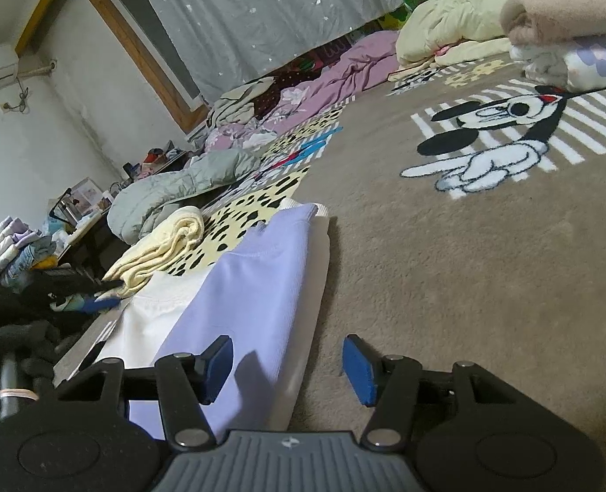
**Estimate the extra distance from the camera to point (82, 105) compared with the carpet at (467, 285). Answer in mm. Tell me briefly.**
I'd say 1666 mm.

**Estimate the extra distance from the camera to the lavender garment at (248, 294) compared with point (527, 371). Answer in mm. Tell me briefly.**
I'd say 96 mm.

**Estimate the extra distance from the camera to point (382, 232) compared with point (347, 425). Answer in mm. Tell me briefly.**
I'd say 106 mm.

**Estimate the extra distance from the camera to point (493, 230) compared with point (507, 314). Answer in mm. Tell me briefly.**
I'd say 44 mm.

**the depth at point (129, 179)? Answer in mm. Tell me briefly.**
Approximately 1996 mm.

